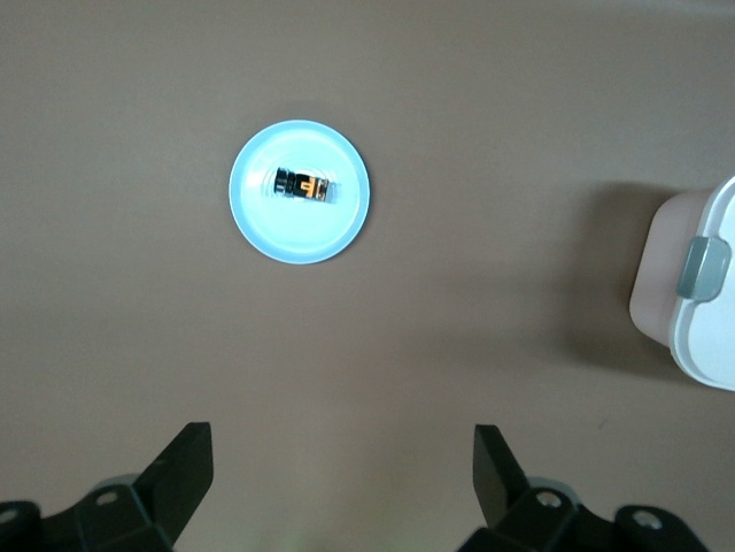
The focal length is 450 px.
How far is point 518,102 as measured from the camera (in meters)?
0.574

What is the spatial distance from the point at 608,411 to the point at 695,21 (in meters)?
0.520

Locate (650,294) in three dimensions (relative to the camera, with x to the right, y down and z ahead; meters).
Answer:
(0.342, 0.017, 0.540)

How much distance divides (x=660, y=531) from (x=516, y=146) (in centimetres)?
55.7

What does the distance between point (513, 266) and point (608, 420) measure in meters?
0.265

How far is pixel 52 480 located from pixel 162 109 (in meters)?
0.576

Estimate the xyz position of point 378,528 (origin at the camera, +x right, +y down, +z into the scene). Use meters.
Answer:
(0.011, 0.374, 0.669)

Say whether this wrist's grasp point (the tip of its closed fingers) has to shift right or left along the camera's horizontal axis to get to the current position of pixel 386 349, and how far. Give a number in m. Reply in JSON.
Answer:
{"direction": "right", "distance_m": 0.032}

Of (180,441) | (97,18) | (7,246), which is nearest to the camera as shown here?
(180,441)

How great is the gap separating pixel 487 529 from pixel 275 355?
1.872ft

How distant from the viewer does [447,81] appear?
0.572m

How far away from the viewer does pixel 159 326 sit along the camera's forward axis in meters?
0.631

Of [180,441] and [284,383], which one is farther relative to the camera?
[284,383]

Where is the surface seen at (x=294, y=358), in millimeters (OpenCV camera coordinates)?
(-109, 110, 632)

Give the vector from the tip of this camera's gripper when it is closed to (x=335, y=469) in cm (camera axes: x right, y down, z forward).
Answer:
(-4.2, 21.7, 49.2)

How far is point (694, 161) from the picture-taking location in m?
0.578

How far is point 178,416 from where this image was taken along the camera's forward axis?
2.136 feet

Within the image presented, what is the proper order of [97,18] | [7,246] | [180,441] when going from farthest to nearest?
1. [7,246]
2. [97,18]
3. [180,441]

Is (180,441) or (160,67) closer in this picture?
(180,441)

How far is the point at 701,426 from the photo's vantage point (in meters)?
0.630

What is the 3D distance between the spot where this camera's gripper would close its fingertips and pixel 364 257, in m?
0.455

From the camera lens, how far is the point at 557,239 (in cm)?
59.8

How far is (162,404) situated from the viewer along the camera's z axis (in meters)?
0.649

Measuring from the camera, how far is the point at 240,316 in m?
0.626

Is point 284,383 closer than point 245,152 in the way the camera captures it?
No

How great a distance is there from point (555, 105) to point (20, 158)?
2.363 ft

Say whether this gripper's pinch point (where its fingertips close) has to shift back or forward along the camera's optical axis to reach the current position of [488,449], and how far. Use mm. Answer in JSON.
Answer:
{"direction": "back", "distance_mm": 34}
